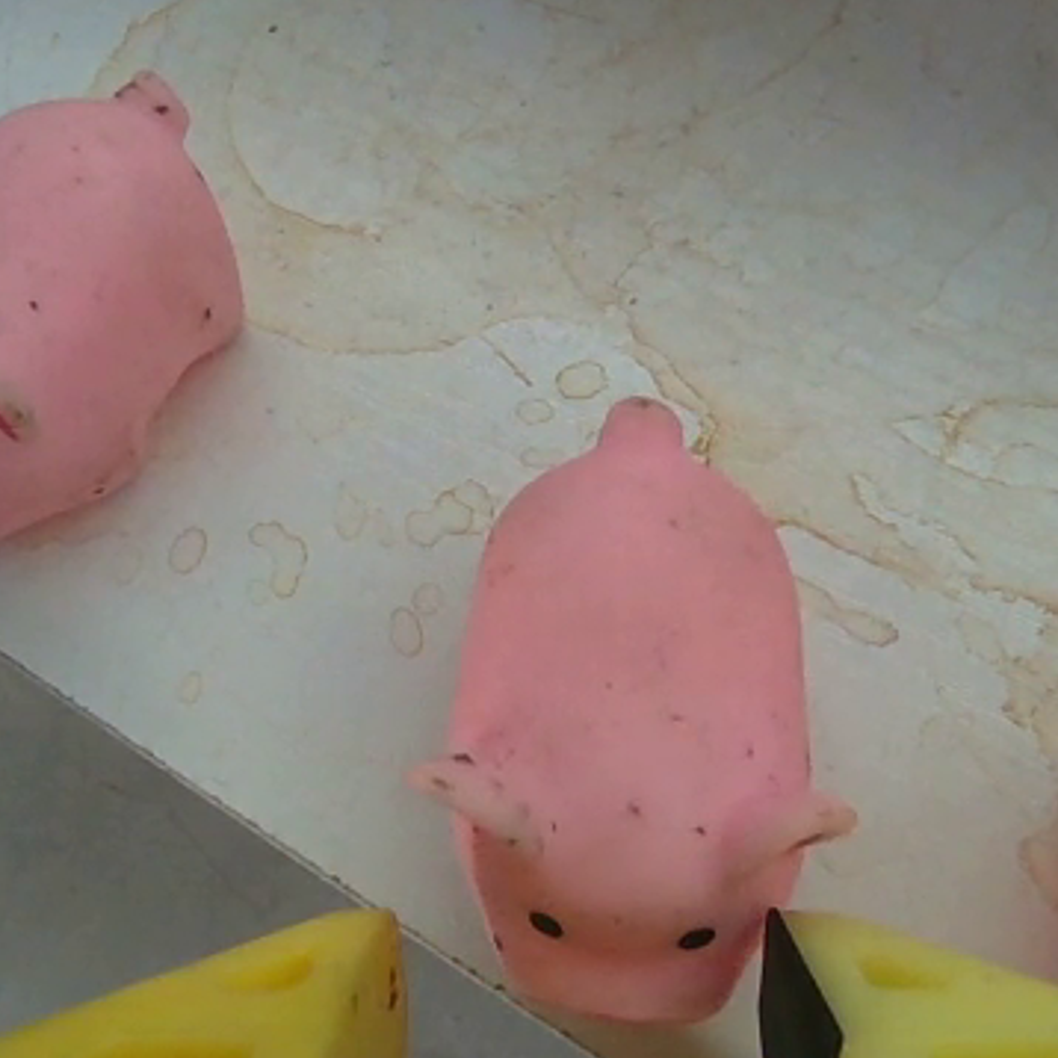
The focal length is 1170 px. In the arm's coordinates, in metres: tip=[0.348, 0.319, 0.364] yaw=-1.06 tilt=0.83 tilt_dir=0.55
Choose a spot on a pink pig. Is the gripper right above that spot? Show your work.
Pink pig: pixel (4, 338)
Spot straight below the gripper: (584, 970)
Offset right in the picture ≈ -0.051 m
Offset up in the picture ≈ 0.054 m
Picture right, in the arm's axes = (cos(yaw), sin(yaw)) = (cos(-1.06), sin(-1.06)) = (0.489, -0.872)
Picture up, in the arm's axes = (-sin(yaw), cos(yaw)) = (0.872, 0.489)
Move = offset right · picture right + offset up · picture up = -0.051 · (0.489, -0.872) + 0.054 · (0.872, 0.489) = (0.022, 0.071) m
New position = tip + move = (0.348, 0.319) + (0.022, 0.071) = (0.370, 0.390) m
Distance to move = √(0.022² + 0.071²) = 0.074 m
Lined up (within 0.02 m)? 0.074 ≥ 0.02, so no
